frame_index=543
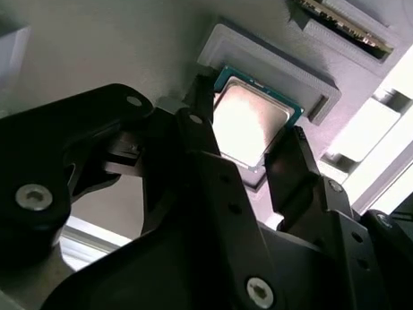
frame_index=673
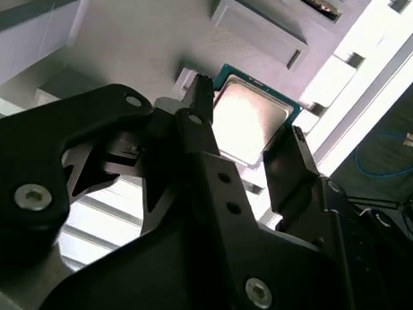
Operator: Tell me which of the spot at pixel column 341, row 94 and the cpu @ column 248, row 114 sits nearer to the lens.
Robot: The cpu @ column 248, row 114.
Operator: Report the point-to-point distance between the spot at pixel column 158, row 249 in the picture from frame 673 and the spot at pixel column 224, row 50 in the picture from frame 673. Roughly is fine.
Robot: 0.17 meters.
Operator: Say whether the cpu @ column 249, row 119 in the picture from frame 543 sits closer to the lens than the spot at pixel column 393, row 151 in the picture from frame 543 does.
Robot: Yes.
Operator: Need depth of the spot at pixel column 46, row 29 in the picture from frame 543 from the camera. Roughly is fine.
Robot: 0.15 meters.
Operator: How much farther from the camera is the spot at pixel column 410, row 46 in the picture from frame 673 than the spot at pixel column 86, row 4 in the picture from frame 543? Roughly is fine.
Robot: 0.07 meters.
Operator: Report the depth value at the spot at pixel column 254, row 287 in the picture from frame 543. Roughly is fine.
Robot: 0.06 meters.
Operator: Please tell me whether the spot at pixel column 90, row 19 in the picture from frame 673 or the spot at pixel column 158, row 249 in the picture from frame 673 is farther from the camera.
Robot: The spot at pixel column 90, row 19 in the picture from frame 673.
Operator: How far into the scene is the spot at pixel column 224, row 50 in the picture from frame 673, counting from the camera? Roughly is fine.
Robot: 0.21 meters.
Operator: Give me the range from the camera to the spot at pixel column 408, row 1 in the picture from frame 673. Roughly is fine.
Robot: 0.20 meters.
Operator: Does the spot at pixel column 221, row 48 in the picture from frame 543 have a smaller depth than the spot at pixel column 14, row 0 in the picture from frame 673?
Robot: Yes.
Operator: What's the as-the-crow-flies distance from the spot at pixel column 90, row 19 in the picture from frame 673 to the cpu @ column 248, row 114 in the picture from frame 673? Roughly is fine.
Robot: 0.13 meters.
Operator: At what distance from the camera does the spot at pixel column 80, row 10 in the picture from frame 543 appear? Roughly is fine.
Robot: 0.14 meters.
